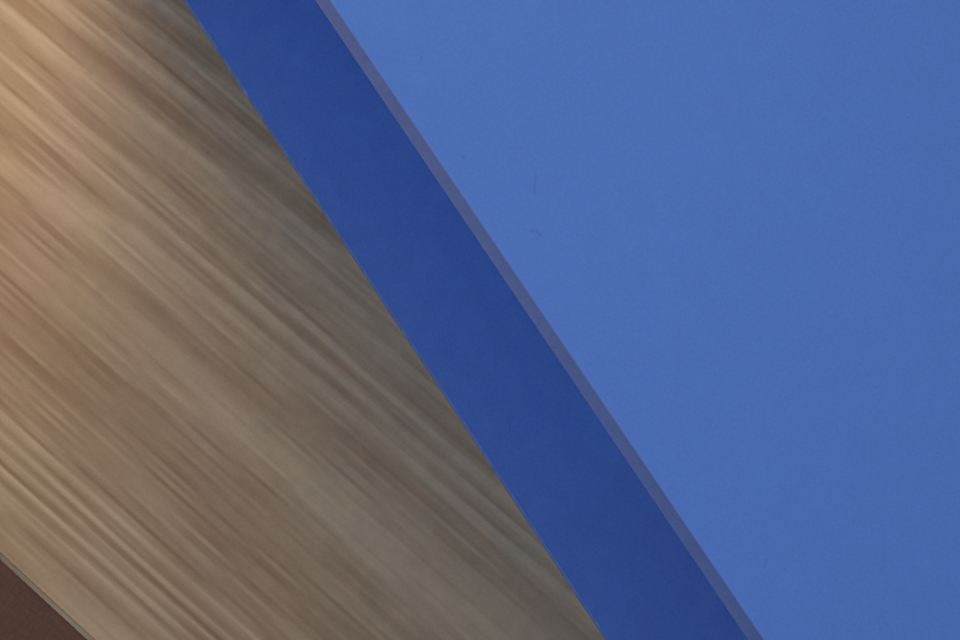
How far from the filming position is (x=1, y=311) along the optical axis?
0.565 meters

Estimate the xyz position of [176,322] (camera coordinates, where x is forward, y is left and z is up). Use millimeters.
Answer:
(564, 98, -1)

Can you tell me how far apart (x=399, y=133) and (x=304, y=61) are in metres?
0.039

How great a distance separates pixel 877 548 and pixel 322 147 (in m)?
0.325

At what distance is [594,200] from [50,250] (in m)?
0.328

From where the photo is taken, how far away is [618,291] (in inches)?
10.98

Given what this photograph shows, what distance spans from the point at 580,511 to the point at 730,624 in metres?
0.056

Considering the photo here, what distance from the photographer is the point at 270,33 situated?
56.9 cm

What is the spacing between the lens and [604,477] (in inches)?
21.23

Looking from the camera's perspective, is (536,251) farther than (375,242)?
No

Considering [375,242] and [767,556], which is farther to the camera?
[375,242]

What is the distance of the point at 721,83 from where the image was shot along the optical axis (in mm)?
286

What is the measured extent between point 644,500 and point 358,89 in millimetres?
160

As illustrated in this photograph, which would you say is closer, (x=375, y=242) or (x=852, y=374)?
(x=852, y=374)

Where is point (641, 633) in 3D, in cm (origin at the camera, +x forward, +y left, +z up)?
(53.0, -4.9, -9.5)

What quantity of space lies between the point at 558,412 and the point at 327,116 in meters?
0.121

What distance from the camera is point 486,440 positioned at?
54.2cm

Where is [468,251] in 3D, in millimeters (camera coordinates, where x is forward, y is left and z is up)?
(554, 4, 22)

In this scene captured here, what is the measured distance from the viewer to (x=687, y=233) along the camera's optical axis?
0.921ft

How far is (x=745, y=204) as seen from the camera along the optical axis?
0.924 ft

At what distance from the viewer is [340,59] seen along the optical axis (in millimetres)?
567
